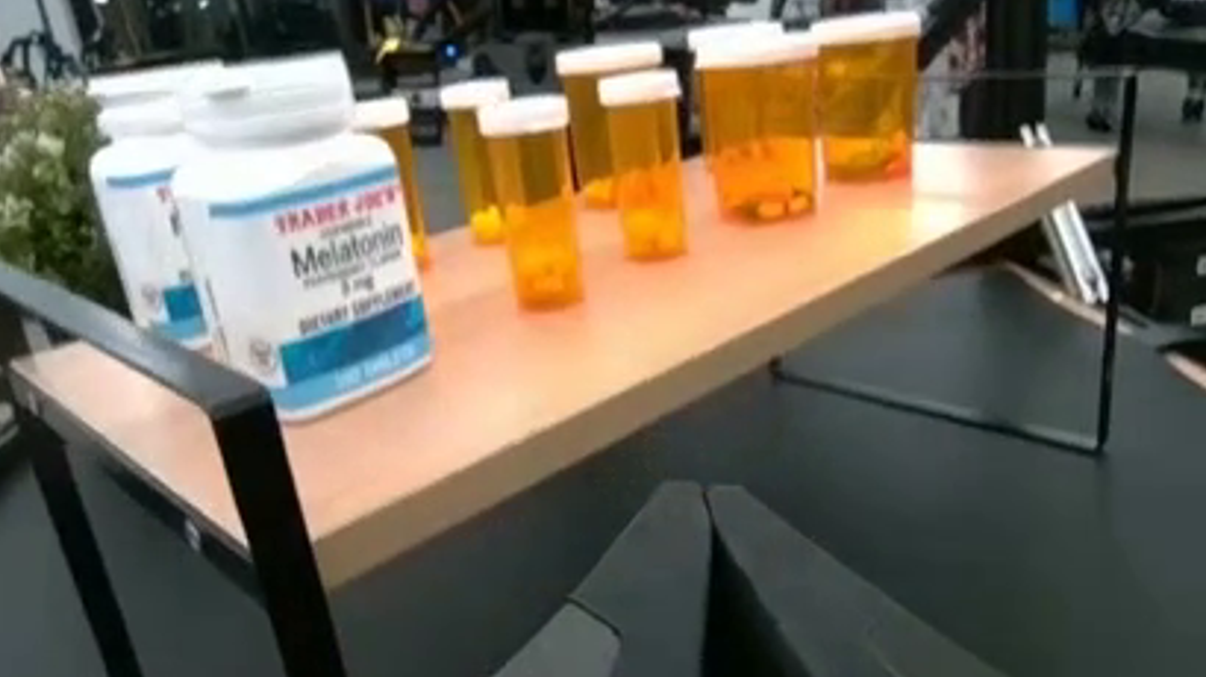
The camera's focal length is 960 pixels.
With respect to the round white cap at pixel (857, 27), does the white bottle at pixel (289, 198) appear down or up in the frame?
down
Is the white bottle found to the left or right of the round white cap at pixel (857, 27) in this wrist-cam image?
left
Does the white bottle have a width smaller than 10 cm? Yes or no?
yes
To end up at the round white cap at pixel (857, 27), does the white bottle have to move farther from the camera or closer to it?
farther
